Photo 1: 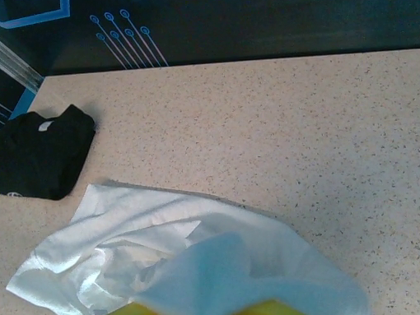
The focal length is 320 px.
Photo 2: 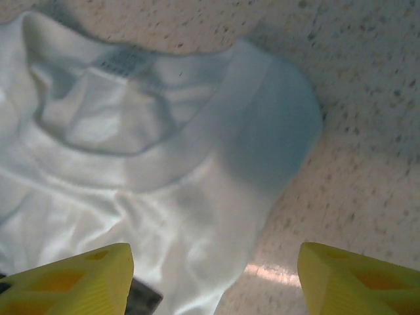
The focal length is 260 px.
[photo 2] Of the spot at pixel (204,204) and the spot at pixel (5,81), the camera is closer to the spot at pixel (204,204).
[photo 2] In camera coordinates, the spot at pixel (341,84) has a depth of 5 inches.
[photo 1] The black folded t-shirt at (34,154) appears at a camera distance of 24 inches.
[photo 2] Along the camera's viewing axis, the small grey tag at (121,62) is 7 inches out.
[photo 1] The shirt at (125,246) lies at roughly 18 inches from the camera.
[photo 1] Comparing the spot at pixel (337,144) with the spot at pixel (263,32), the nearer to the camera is the spot at pixel (337,144).
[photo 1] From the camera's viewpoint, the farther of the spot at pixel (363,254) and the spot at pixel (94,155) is the spot at pixel (94,155).
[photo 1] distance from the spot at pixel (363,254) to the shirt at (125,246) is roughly 12 inches
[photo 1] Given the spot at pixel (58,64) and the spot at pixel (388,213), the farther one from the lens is the spot at pixel (58,64).
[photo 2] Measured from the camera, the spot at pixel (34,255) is 8 inches away.
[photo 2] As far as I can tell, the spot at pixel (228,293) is 7 inches from the camera.
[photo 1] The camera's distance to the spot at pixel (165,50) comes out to 24 inches.
